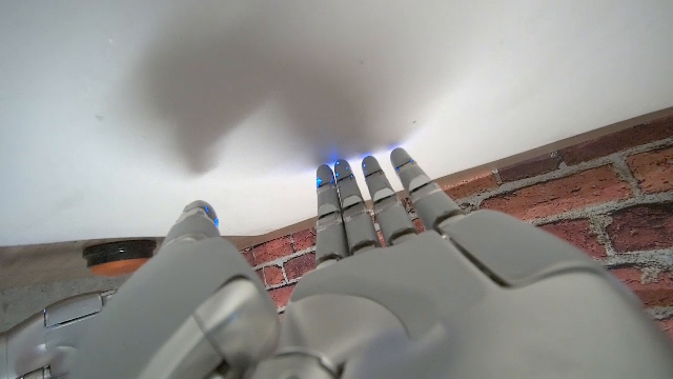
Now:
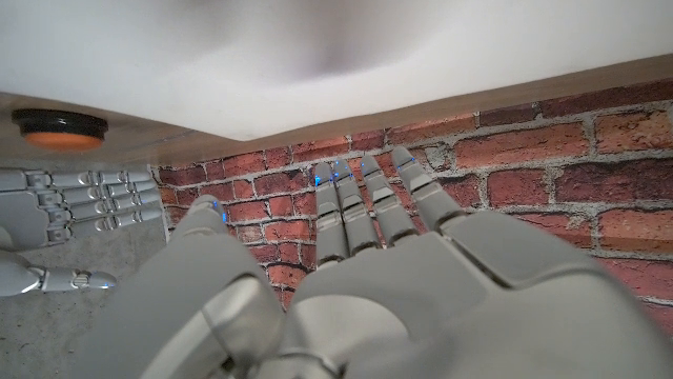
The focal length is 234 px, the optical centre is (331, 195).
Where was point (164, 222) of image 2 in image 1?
hidden
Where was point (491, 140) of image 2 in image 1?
[518, 195]
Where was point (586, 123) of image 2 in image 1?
[617, 165]
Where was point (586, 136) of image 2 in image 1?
[623, 177]
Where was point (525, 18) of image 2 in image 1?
[519, 112]
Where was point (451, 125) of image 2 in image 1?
[472, 186]
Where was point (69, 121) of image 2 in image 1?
[127, 249]
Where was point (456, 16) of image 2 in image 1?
[454, 125]
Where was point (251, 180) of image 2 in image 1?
[281, 265]
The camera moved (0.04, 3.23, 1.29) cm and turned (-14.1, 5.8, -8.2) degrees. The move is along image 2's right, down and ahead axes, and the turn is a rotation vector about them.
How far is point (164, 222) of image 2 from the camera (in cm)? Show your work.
Match in image 1: hidden, so can't triangulate
Depth by eye: about 86.7 cm
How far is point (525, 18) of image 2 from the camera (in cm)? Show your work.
Match in image 1: (519, 112)
Lens distortion: small, but non-square pixels can throw off triangulation
Depth by eye: about 16.7 cm
